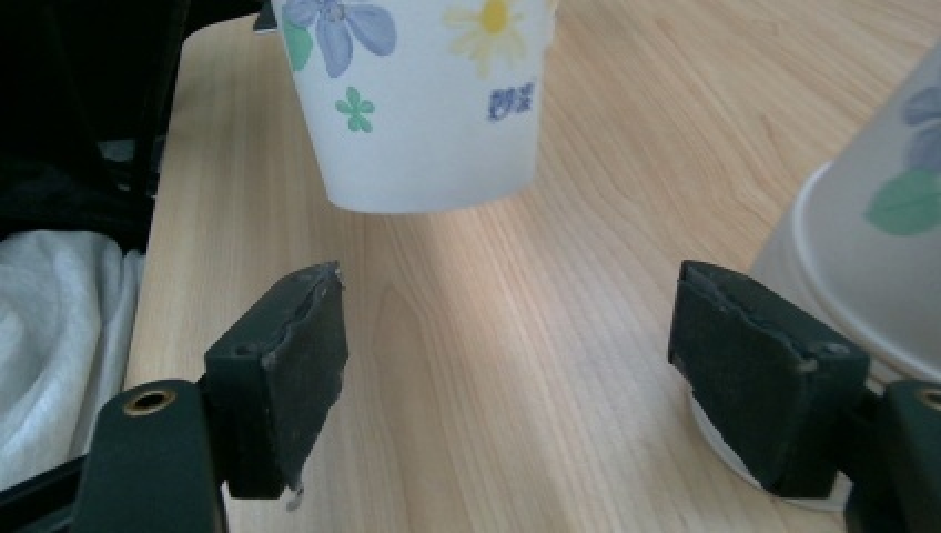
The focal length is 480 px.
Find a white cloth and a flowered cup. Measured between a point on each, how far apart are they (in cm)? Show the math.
White cloth: pixel (69, 278), depth ≈ 23.7 cm
Flowered cup: pixel (420, 72), depth ≈ 8.7 cm
Gap in the image plane ≈ 19.3 cm
Depth gap = 23.7 - 8.7 = 15.0 cm
Distance = √(gap in the image plane² + depth gap²) = √(19.3² + 15.0²) = 24.4 cm
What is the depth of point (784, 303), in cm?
7.7
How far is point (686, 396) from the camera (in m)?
0.186
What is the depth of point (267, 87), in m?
0.342
